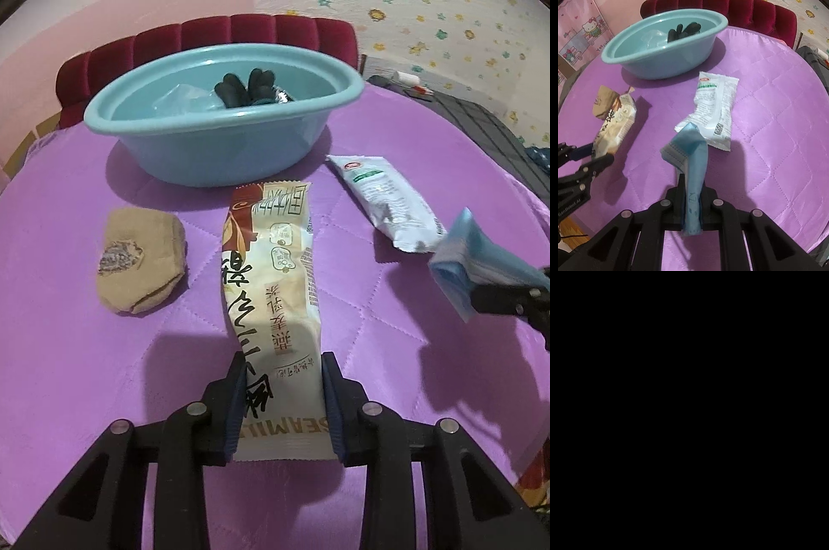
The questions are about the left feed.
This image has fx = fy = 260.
The distance separating the white-green packet @ (388, 199) and the teal basin @ (223, 118) is roughly 14.1 cm.
The distance between the lens and the long cream snack packet @ (274, 288) is 12.3 cm.
The white-green packet @ (388, 199) has a depth from the camera of 19.1 cm.
The 3D distance between the spot at (267, 185) and the tan sock @ (139, 258) comes to 8.7 cm.
The picture puts the teal basin @ (223, 118) at a depth of 11.9 cm.
Looking through the camera, the spot at (407, 353) is about 15.4 cm away.
The camera sees the spot at (344, 509) at a depth of 10.5 cm.
In camera coordinates, the tan sock @ (139, 258) has a depth of 13.8 cm.
